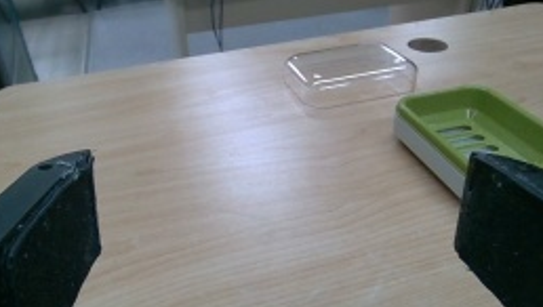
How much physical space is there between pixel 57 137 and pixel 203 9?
1.21 m

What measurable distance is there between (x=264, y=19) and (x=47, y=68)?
1.23 m

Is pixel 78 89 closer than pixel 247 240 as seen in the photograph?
No

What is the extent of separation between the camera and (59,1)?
3.13 m

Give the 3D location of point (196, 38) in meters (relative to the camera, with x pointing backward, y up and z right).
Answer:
(-1.609, 0.404, -0.267)

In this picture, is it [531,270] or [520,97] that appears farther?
[520,97]

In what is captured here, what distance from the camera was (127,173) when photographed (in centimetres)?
39.1

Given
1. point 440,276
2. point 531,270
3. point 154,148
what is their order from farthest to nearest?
point 154,148
point 440,276
point 531,270

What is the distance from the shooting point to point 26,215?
0.07 meters

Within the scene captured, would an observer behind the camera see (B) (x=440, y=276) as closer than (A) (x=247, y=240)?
Yes

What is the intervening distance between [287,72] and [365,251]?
278 millimetres

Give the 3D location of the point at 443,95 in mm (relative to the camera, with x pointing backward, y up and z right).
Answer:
(-422, 51, 151)

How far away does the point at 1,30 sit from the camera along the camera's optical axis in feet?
5.04

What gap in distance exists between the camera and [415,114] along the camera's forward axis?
16.50 inches

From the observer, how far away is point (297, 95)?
499 mm

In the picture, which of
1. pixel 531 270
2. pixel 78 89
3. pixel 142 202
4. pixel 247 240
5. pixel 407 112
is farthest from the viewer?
pixel 78 89

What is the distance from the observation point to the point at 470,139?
40.9 centimetres

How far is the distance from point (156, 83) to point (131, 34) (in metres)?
2.16

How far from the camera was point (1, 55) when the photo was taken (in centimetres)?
142.9

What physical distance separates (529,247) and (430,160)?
0.966 feet

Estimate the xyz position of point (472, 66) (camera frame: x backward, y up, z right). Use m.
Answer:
(-0.551, 0.100, 0.230)

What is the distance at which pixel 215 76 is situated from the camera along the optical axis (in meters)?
0.55

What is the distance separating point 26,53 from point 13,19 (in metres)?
0.14
